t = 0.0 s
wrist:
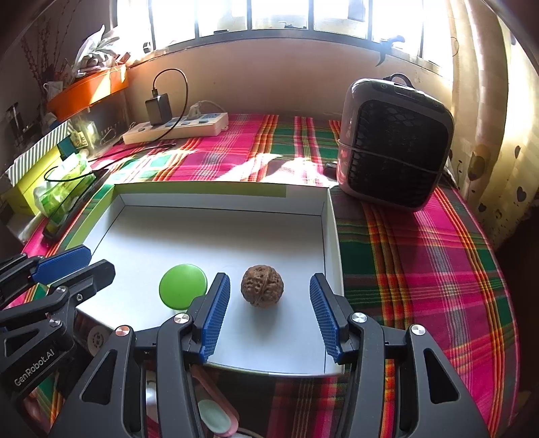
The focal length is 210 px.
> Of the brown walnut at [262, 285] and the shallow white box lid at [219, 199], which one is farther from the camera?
the shallow white box lid
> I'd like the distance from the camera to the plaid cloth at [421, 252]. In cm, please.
16.7cm
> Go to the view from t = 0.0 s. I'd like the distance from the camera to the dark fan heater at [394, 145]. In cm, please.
15.3cm
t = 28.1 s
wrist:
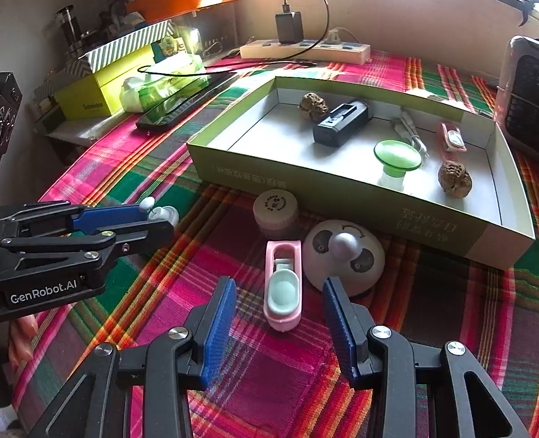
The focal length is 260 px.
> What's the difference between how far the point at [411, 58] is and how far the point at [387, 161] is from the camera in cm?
24.6cm
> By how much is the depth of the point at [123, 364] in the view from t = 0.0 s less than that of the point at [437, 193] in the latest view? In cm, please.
11.5cm
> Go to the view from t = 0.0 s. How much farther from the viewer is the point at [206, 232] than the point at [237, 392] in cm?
8.8cm
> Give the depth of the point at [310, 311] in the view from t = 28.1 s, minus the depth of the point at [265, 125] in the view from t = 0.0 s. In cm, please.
-25.7cm
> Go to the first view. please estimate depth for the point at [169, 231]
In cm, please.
18.9cm
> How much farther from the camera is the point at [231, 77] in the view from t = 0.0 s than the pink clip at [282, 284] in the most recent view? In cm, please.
28.9cm
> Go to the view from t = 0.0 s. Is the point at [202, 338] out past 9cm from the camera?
no
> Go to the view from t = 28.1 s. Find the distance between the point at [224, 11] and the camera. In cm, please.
47.7cm
